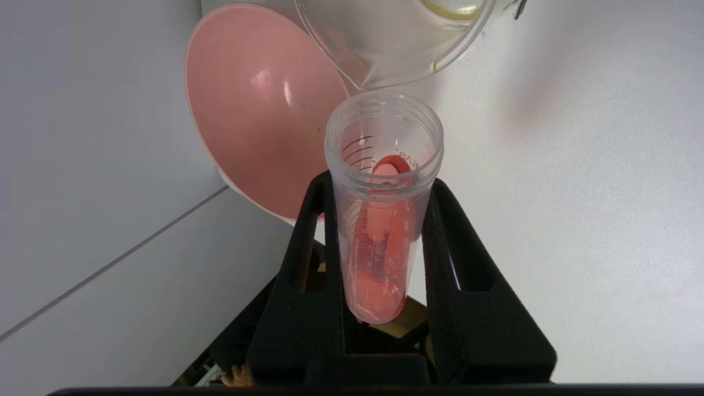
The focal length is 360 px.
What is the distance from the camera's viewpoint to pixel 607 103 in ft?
0.643

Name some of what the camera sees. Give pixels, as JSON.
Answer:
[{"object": "beaker", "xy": [396, 44]}]

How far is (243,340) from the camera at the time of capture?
1039 mm

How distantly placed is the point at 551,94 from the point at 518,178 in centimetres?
6.1

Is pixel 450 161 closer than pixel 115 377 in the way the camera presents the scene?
Yes

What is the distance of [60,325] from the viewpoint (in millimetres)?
330

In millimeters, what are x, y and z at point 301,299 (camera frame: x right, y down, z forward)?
(-10, 23, 78)

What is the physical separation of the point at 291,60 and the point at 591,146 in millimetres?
213

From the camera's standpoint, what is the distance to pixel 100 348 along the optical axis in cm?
39.3

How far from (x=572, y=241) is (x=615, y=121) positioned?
3.55 inches

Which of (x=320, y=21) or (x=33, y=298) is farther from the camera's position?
(x=33, y=298)

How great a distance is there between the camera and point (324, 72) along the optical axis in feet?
0.874

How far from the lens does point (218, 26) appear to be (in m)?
0.223

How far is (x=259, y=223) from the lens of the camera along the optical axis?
610 mm

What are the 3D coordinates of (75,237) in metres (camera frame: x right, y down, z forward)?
(-0.237, 0.036, 0.304)

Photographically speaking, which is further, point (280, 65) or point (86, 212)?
point (86, 212)

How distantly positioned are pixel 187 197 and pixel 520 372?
1.328 ft

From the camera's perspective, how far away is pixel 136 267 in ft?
1.256
